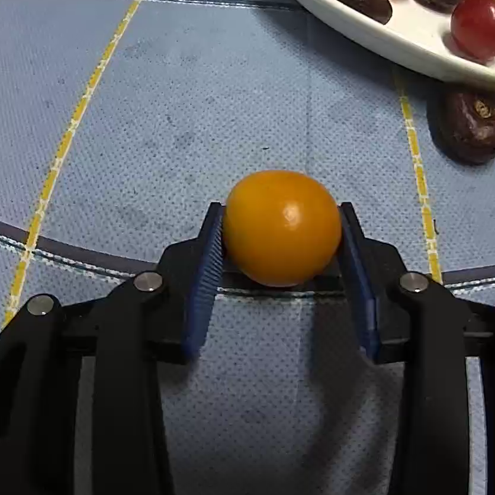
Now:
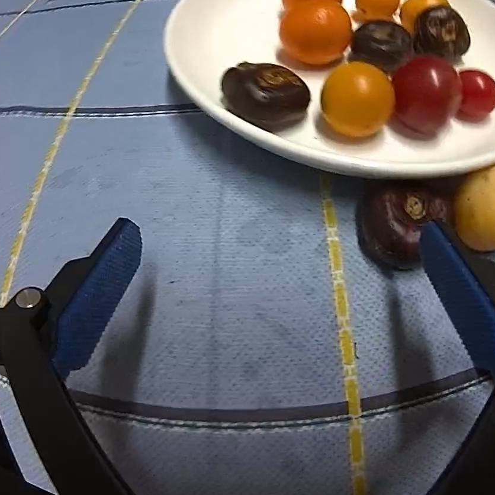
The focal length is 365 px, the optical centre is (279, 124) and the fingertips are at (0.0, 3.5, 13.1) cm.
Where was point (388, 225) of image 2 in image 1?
[465, 117]
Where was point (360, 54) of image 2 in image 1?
out of view
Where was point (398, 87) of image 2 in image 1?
[459, 17]
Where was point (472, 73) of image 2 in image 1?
out of view
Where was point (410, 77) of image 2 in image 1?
[472, 9]
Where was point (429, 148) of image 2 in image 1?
[487, 68]
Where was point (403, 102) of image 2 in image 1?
[464, 30]
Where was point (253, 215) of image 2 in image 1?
[341, 98]
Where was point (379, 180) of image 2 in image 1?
[451, 82]
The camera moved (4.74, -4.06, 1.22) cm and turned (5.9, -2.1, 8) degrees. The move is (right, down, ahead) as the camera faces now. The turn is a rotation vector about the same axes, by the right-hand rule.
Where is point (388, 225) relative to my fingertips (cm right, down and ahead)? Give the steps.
Same point in image 1: (465, 117)
Lens distortion: too large to triangulate
Depth by eye: about 13.9 cm
Right of the camera: about 4.4 cm
Down from the camera: about 4.1 cm
From the fingertips = (right, down, depth) - fingertips = (4.4, 4.1, 13.9) - (0.0, 3.5, 13.1) = (4.4, 0.6, 0.8) cm
Would the fingertips close on that exact spot? maybe
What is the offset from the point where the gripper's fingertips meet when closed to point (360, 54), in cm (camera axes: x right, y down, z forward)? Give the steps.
Same point in image 1: out of view, so can't triangulate
Depth by eye: about 22.3 cm
Right of the camera: about 5.1 cm
Down from the camera: about -4.4 cm
From the fingertips = (right, down, depth) - fingertips = (5.1, -4.4, 22.3) - (0.0, 3.5, 13.1) = (5.1, -7.9, 9.2) cm
Would the fingertips close on that exact spot? no
